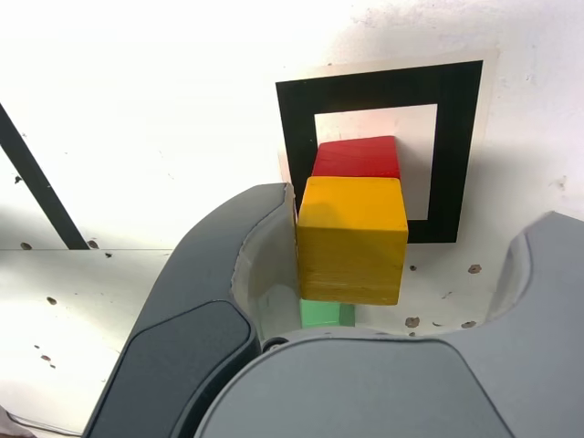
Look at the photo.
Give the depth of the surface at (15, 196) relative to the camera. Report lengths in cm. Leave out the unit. 25.8
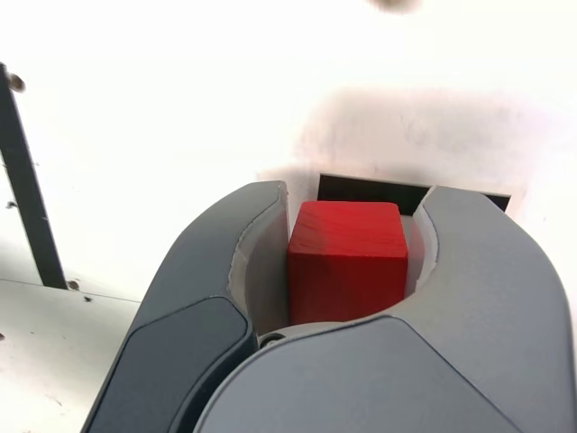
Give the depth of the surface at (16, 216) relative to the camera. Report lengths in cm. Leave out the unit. 22.8
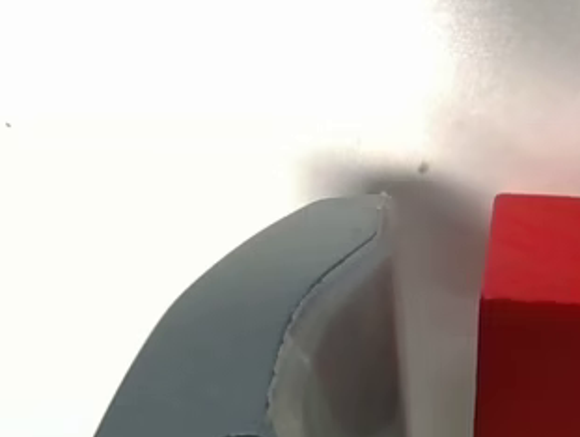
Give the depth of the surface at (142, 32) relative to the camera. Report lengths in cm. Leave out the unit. 15.5
